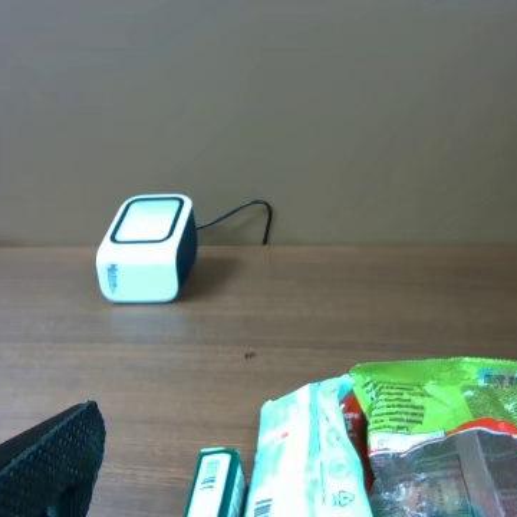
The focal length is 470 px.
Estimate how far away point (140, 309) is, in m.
0.50
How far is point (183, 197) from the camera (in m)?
0.56
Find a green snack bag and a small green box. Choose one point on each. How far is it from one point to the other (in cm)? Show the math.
Green snack bag: pixel (457, 418), depth ≈ 29.2 cm
Small green box: pixel (219, 486), depth ≈ 25.5 cm
Offset across the image ≈ 14.4 cm
Depth offset = 29.2 - 25.5 = 3.7 cm
Straight-line distance = sqrt(offset across the image^2 + depth offset^2) = sqrt(14.4^2 + 3.7^2) = 14.9 cm
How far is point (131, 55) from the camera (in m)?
0.56
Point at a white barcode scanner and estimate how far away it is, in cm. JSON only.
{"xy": [148, 249], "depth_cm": 49.3}
